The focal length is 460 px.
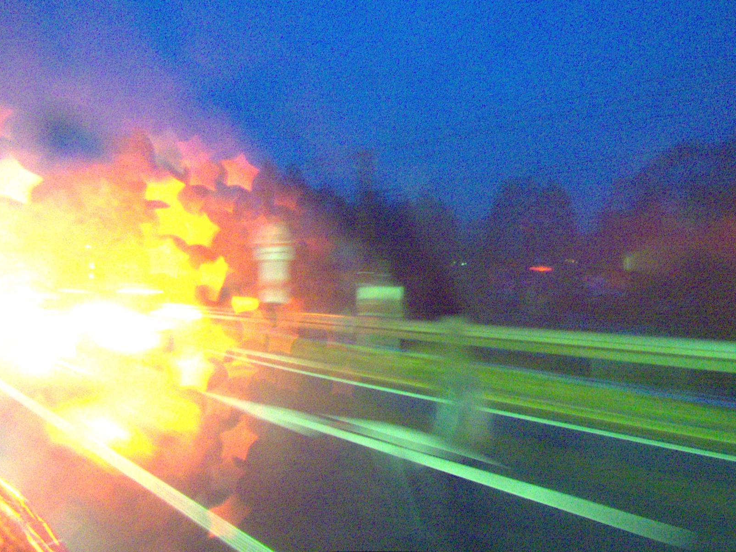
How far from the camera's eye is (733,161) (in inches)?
1456

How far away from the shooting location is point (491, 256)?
967 inches

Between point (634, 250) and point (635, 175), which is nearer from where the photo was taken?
point (634, 250)

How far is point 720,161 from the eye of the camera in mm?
38369

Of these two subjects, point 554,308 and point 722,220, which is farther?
point 722,220

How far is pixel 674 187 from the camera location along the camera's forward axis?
1556 inches

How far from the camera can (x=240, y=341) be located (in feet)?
34.5

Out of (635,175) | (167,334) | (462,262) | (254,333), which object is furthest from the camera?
(635,175)

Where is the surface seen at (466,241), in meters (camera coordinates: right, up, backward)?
(5.06, 1.71, -23.42)

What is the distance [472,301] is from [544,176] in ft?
31.4

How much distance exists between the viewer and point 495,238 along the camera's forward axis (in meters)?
22.2

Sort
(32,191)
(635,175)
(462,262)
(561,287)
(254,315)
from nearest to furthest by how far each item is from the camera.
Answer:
(254,315) → (561,287) → (462,262) → (635,175) → (32,191)

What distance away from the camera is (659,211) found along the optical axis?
36634 millimetres

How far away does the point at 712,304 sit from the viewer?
38190 mm

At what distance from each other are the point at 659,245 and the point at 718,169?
9026 millimetres

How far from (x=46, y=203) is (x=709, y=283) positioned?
91.7 m

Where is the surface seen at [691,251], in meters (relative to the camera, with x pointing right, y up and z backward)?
(28.06, 2.03, -39.06)

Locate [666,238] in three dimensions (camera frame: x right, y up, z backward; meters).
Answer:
(26.43, 3.17, -39.87)

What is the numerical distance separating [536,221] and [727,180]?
89.9 feet

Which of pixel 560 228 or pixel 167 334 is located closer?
pixel 167 334

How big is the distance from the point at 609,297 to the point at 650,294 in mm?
25677

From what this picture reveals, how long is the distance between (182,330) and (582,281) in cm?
1566

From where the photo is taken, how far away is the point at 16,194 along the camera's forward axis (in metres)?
75.8
